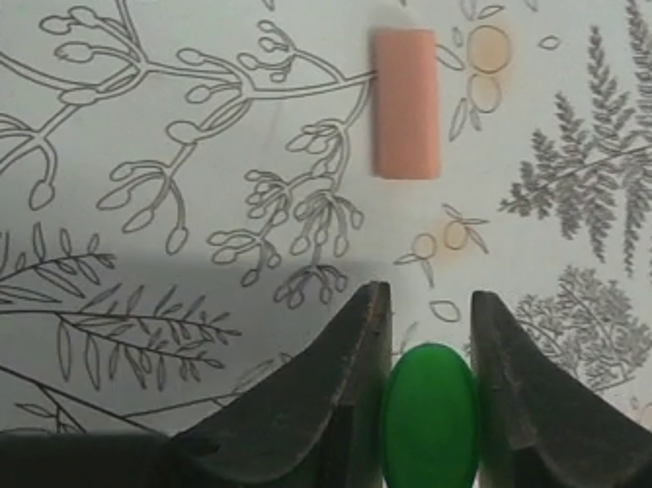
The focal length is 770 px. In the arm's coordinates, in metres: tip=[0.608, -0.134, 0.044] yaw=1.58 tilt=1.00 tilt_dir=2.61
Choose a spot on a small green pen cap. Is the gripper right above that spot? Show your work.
Small green pen cap: at (430, 430)
Going straight down, the gripper lands at: (374, 292)
Error right in the image: about -0.024 m, after correcting for the viewing angle (in raw pixels, the point is right of the landing spot)
Error up in the image: about -0.011 m
Image right, in the arm's axes = (cos(yaw), sin(yaw)) = (cos(1.58), sin(1.58)) = (-0.009, 1.000)
Image up, in the arm's axes = (-sin(yaw), cos(yaw)) = (-1.000, -0.009)
Move = error right * image right + error up * image up = -0.024 * (-0.009, 1.000) + (-0.011) * (-1.000, -0.009) = (0.011, -0.024) m
New position = tip + move = (0.608, -0.134) + (0.011, -0.024) = (0.619, -0.158) m
Length of the move = sqrt(0.011^2 + (-0.024)^2) = 0.026 m
Lined up (within 0.02 m)? 0.026 >= 0.02, so no
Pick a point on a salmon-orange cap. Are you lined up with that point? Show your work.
Salmon-orange cap: at (408, 102)
Going straight down, the gripper lands at: (374, 292)
Error right in the image: about 0.003 m
Error up in the image: about 0.040 m
Image right, in the arm's axes = (cos(yaw), sin(yaw)) = (cos(1.58), sin(1.58)) = (-0.009, 1.000)
Image up, in the arm's axes = (-sin(yaw), cos(yaw)) = (-1.000, -0.009)
Move = error right * image right + error up * image up = 0.003 * (-0.009, 1.000) + 0.040 * (-1.000, -0.009) = (-0.040, 0.003) m
New position = tip + move = (0.608, -0.134) + (-0.040, 0.003) = (0.568, -0.131) m
Length of the move = sqrt((-0.040)^2 + 0.003^2) = 0.040 m
Lined up (within 0.02 m)? 0.040 >= 0.02, so no
